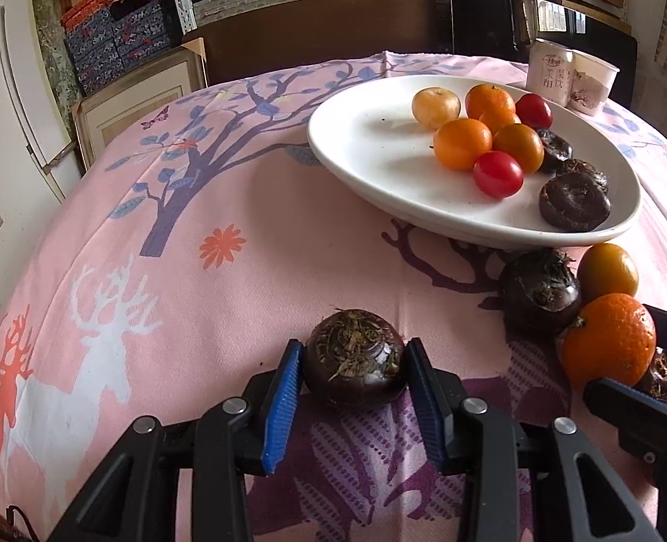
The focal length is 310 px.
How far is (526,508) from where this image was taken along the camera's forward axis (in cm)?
7.3

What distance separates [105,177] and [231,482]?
39.2 cm

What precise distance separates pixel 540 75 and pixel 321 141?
329 millimetres

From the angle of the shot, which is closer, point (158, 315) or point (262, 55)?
point (158, 315)

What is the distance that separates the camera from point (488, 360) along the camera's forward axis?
0.12 metres

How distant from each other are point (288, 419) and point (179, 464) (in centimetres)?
3.8

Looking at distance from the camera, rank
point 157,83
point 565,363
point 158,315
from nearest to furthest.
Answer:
point 565,363
point 158,315
point 157,83

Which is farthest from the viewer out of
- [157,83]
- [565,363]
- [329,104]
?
[157,83]

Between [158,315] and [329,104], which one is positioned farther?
[329,104]

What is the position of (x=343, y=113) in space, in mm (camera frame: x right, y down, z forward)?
(7, -131, 234)

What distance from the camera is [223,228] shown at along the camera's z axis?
0.634 ft

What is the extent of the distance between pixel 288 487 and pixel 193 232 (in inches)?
6.56

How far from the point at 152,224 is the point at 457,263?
21.8 centimetres

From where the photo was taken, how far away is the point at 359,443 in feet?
0.34

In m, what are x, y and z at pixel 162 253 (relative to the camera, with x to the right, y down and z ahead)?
(-0.117, -0.012, 0.188)

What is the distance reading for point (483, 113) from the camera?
0.634 feet

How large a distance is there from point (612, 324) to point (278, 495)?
0.462ft

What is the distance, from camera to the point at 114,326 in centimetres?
15.4

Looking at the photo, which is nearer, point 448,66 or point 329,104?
point 329,104

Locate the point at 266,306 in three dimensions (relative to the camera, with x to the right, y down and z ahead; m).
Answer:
(-0.033, 0.018, 0.150)

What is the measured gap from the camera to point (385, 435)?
4.16 inches

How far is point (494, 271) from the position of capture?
14.5cm

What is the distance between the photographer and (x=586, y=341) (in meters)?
0.08
